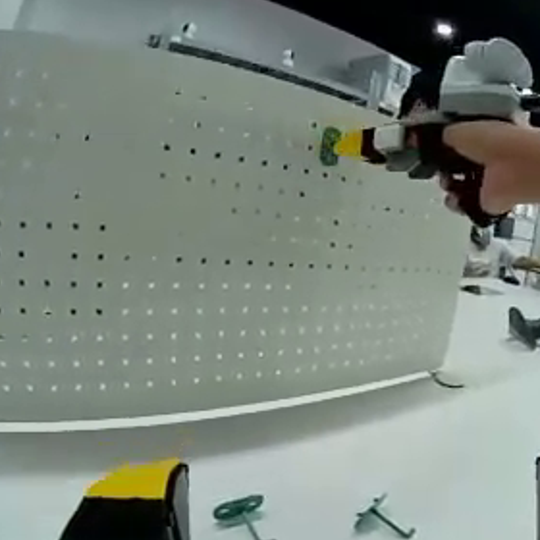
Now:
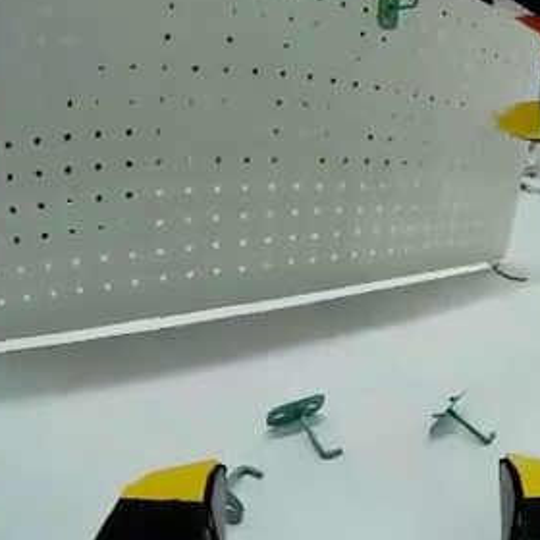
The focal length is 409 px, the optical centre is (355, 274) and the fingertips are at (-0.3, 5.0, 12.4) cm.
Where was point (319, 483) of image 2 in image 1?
out of view
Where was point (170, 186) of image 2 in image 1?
[135, 280]
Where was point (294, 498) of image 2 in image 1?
out of view
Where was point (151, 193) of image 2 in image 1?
[119, 285]
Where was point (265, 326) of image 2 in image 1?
[216, 432]
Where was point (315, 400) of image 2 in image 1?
[255, 499]
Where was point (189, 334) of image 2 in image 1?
[148, 434]
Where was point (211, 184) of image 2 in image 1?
[171, 280]
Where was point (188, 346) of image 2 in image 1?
[146, 444]
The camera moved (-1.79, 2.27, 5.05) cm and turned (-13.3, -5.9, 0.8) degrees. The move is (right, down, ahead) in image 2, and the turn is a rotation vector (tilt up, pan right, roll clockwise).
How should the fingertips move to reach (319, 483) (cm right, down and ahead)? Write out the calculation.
In image 1: out of view, so can't triangulate
Estimated depth ≈ 22.3 cm
Right of the camera ≈ -2.2 cm
Down from the camera ≈ 12.6 cm
From the fingertips = (right, down, depth) − fingertips = (-2.2, 12.6, 22.3) − (-0.3, 5.0, 12.4) = (-1.9, 7.6, 9.9) cm
If I closed now, would that point be between the fingertips? no
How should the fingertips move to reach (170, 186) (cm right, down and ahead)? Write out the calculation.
In image 1: (135, 280)
Lens distortion: too large to triangulate
Estimated depth ≈ 30.7 cm
Right of the camera ≈ -15.2 cm
Down from the camera ≈ -7.3 cm
From the fingertips = (right, down, depth) − fingertips = (-15.2, -7.3, 30.7) − (-0.3, 5.0, 12.4) = (-14.9, -12.3, 18.3) cm
If I closed now, would that point be between the fingertips? no
